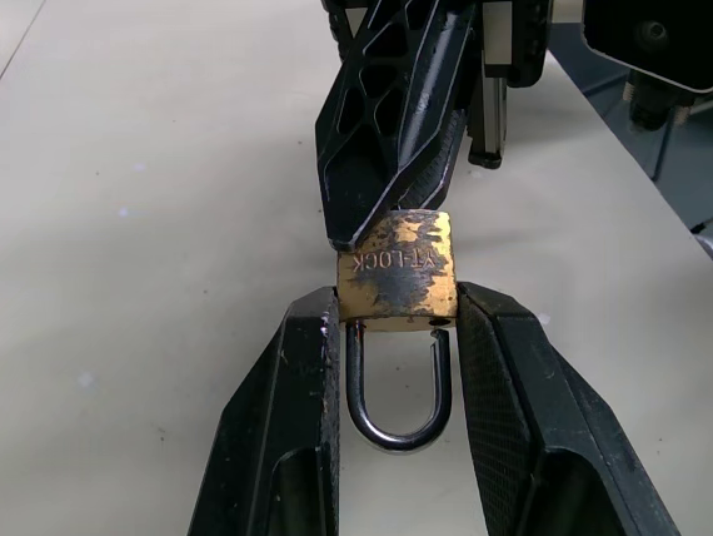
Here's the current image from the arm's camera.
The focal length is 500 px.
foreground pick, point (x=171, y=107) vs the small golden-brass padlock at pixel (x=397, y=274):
the small golden-brass padlock at pixel (x=397, y=274)
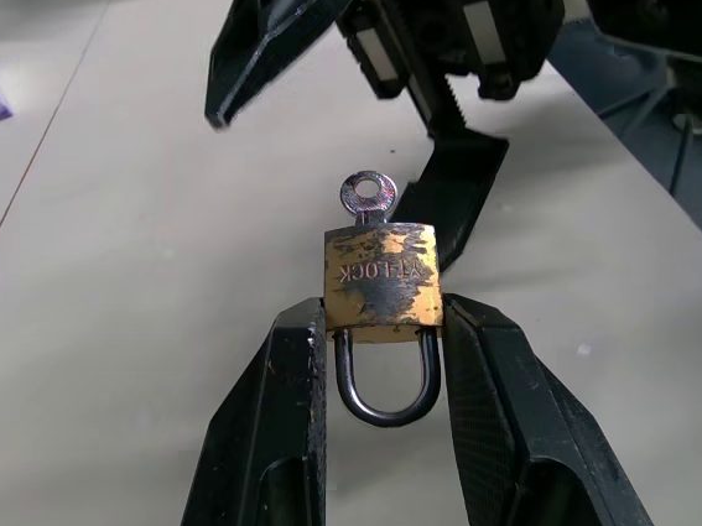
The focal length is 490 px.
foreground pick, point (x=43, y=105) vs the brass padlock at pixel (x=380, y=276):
the brass padlock at pixel (x=380, y=276)
